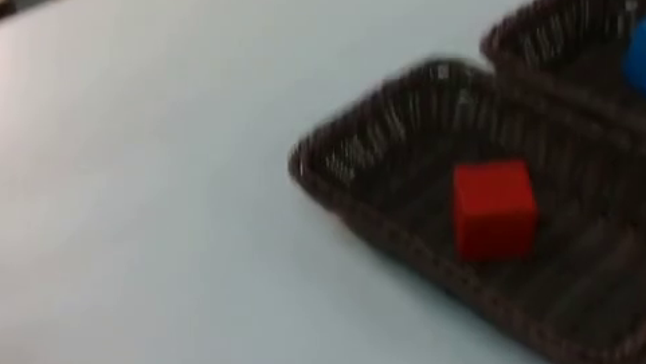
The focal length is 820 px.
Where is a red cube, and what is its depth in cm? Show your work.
Pixel: (494, 202)
Opposite edges: (491, 162), (499, 258)
Size in pixels = sqrt((499 - 491)^2 + (258 - 162)^2) = 96 px
Physical size ≈ 6.8 cm
Depth = focal length * physical size / size in pixels = 820 * 6.8 / 96 = 58.1 cm
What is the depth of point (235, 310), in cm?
58.5
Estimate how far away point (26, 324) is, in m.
0.590
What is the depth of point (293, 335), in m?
0.566
